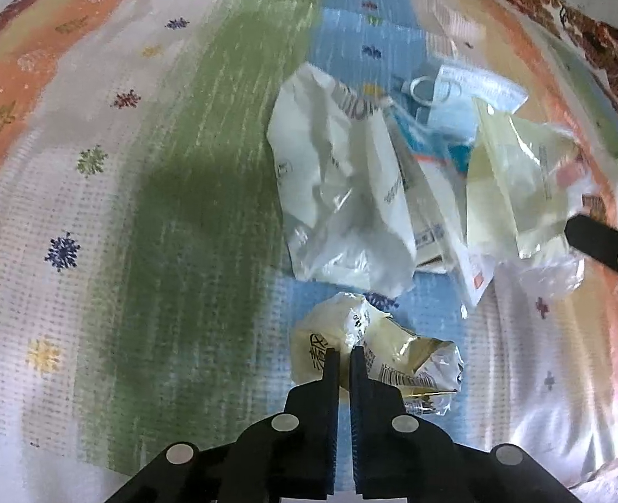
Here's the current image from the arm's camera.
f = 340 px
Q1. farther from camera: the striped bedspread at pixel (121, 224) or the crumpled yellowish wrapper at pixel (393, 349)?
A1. The striped bedspread is further.

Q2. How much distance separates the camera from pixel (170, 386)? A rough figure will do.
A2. Roughly 14 centimeters.

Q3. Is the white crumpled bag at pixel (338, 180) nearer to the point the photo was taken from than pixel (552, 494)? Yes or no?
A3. No.

